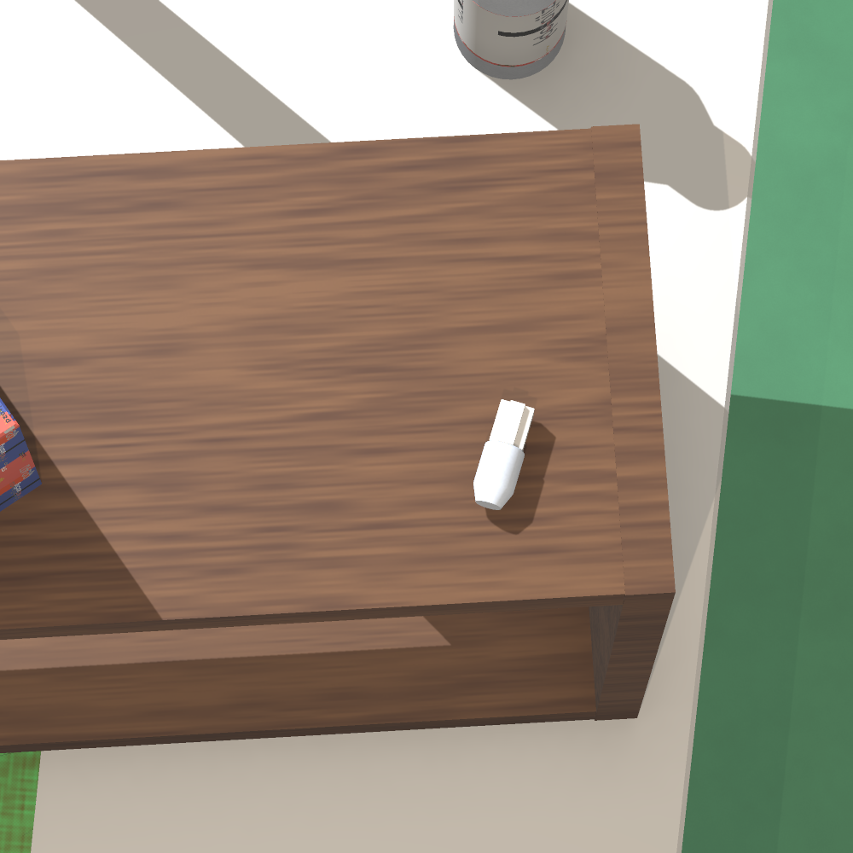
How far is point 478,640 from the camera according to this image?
1.478m

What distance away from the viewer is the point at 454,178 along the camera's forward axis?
1.305 metres

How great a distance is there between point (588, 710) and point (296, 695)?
4.44 inches

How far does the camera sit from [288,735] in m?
1.482

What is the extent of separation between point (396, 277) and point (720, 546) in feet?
3.484

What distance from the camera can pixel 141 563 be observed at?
1.270 m

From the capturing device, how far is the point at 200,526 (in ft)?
4.176

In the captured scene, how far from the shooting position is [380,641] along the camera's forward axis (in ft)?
4.847

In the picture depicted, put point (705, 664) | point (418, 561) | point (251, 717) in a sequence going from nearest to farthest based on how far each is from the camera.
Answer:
point (418, 561)
point (251, 717)
point (705, 664)

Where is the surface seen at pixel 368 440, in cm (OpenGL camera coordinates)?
(-2.0, -0.5, -128.1)

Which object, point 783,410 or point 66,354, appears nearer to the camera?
point 66,354

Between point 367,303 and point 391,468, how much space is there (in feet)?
0.192

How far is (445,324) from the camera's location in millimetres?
1291

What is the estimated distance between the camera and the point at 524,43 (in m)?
1.515

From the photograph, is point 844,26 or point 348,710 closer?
point 348,710

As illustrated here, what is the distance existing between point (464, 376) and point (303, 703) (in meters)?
0.230

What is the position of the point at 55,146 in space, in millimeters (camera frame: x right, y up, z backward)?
(-150, 114, -1547)
